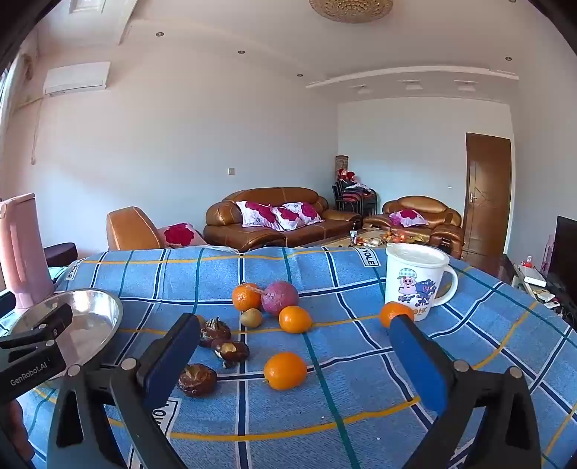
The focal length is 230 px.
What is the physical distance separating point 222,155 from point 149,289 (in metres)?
2.71

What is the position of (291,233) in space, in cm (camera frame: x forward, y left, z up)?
(249.4, -3.2, 1.6)

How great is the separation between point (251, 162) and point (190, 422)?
319.4 cm

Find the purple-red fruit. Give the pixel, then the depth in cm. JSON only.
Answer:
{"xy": [280, 297], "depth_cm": 29.4}

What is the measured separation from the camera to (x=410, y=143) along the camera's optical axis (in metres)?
3.49

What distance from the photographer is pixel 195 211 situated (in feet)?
8.44

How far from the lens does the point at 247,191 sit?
2874mm

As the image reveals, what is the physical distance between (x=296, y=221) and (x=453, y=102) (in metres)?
3.61

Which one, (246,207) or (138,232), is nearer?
(138,232)

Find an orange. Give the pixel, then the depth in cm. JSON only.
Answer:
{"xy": [285, 370], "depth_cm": 18.0}

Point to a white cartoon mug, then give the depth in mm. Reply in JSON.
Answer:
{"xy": [414, 280], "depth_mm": 264}

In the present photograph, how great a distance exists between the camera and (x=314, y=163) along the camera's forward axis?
400.2cm

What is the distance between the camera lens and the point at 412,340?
7.9cm

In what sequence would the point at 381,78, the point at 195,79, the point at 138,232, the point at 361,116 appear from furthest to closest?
the point at 361,116
the point at 381,78
the point at 195,79
the point at 138,232

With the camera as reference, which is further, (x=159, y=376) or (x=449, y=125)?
(x=449, y=125)

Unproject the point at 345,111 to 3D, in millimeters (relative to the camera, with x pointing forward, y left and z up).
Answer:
(4224, -1166, 2614)

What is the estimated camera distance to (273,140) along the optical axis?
3.27 m

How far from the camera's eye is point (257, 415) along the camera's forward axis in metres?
0.15

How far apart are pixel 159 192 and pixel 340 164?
11.320 ft

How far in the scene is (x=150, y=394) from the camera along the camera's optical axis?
51 mm
